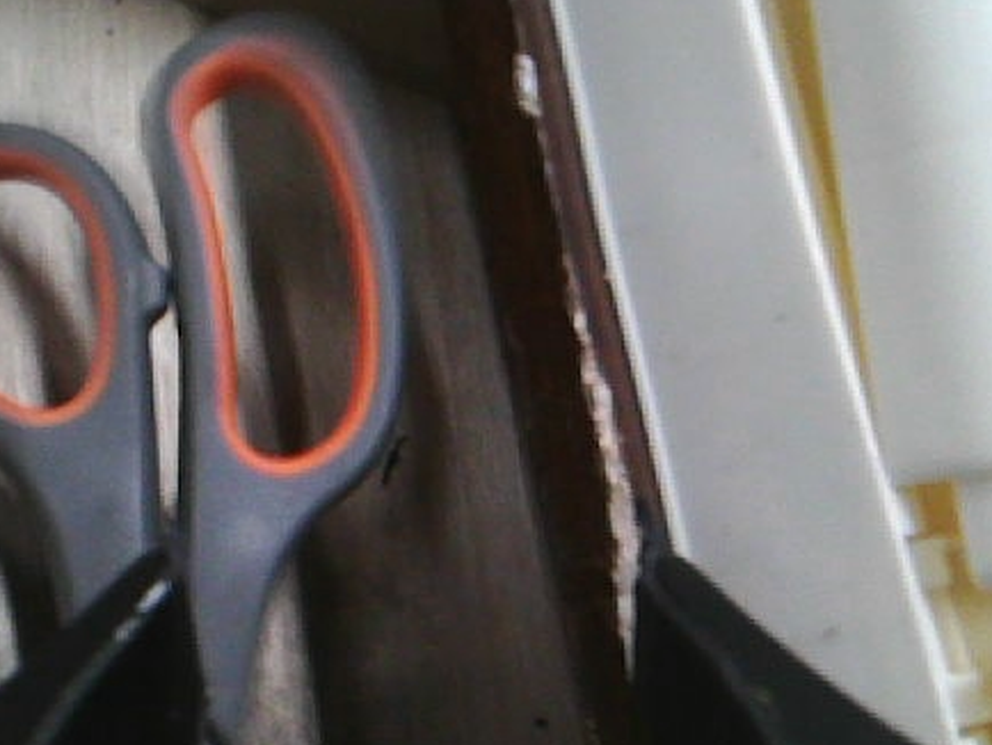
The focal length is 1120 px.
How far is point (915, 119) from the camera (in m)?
0.128
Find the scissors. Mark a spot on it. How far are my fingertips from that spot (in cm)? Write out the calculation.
Where the fingertips would meet: at (435, 636), depth ~ 11.7 cm
Scissors: at (78, 460), depth ~ 14.3 cm
Ahead = object depth - fingertip depth = 14.3 - 11.7 = 2.6 cm
Right of the fingertips ~ -4.5 cm
Down from the fingertips ~ -1.6 cm
Total distance = sqrt(ahead**2 + right**2 + down**2) = sqrt(2.6**2 + (-4.5)**2 + (-1.6)**2) = 5.4 cm
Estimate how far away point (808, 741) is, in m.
0.079
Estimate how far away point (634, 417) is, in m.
0.127
